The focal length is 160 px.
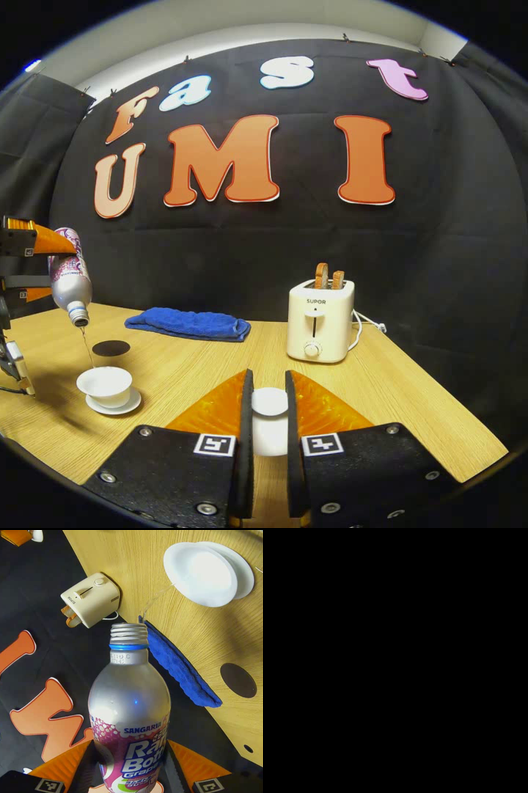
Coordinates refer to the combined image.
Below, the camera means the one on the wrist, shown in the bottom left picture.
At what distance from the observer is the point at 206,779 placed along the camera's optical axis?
57 mm

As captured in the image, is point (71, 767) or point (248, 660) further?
point (248, 660)

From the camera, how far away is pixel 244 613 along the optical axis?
160 millimetres

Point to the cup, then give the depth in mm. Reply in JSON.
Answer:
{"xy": [202, 573], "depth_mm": 123}

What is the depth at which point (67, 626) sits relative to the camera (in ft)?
1.978

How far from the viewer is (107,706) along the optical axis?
8.3cm

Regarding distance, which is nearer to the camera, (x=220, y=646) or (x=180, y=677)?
(x=220, y=646)

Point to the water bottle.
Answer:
(129, 717)

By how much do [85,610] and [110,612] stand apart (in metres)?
0.133

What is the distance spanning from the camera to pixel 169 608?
318 mm

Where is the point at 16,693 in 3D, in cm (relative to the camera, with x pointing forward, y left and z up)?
(50.3, 47.5, -13.4)

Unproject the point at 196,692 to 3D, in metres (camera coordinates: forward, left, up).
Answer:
(0.432, -0.200, -0.102)

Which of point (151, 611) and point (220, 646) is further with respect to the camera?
point (151, 611)

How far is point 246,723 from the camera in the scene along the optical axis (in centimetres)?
31.3

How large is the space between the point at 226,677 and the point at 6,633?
2.723 feet

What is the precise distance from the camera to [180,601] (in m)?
0.266

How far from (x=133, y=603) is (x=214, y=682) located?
342mm

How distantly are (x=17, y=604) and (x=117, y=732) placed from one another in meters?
0.771

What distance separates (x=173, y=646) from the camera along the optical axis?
43.2 cm
